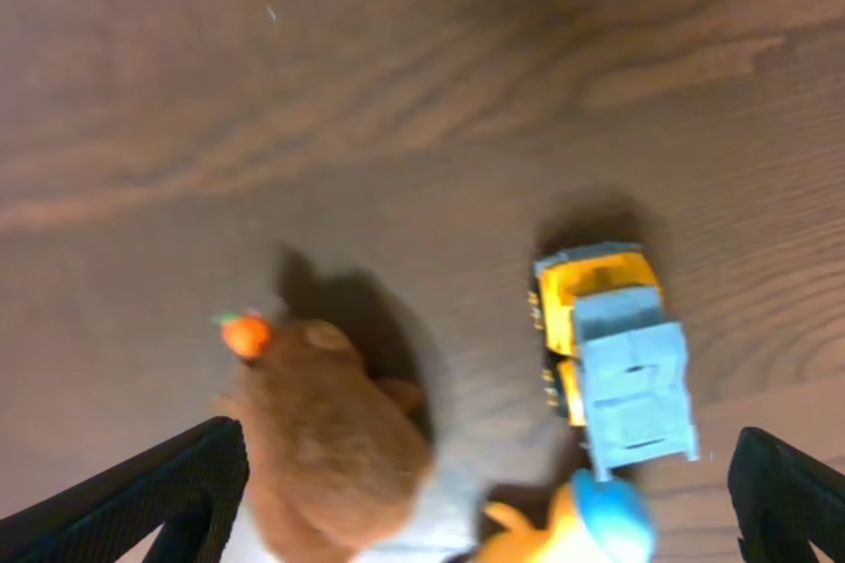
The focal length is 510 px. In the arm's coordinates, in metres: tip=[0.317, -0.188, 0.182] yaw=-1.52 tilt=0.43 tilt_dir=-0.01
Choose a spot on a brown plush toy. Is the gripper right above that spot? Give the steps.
Brown plush toy: at (334, 438)
Where the gripper would land: (472, 341)
Offset right in the picture: about -0.060 m
Offset up in the picture: about -0.034 m
Picture right, in the arm's axes = (cos(yaw), sin(yaw)) = (cos(-1.52), sin(-1.52)) = (0.051, -0.999)
Picture up, in the arm's axes = (-sin(yaw), cos(yaw)) = (0.999, 0.051)
Move = offset right * picture right + offset up * picture up = -0.060 * (0.051, -0.999) + (-0.034) * (0.999, 0.051) = (-0.037, 0.058) m
Target = tip + move = (0.317, -0.188) + (-0.037, 0.058) = (0.280, -0.130) m
Distance to move = sqrt((-0.037)^2 + 0.058^2) = 0.069 m
Lined up (within 0.02 m)? 0.069 >= 0.02, so no
